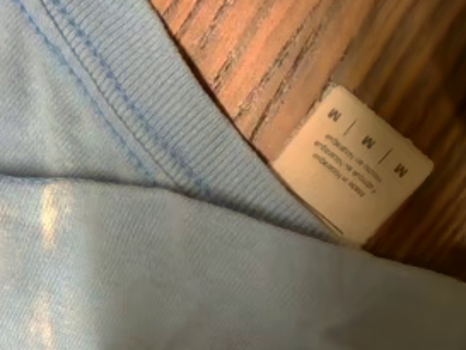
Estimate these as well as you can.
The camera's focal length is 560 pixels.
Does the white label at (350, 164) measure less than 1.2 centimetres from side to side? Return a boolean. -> false
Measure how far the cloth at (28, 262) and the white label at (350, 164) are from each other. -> roughly 7.9 centimetres
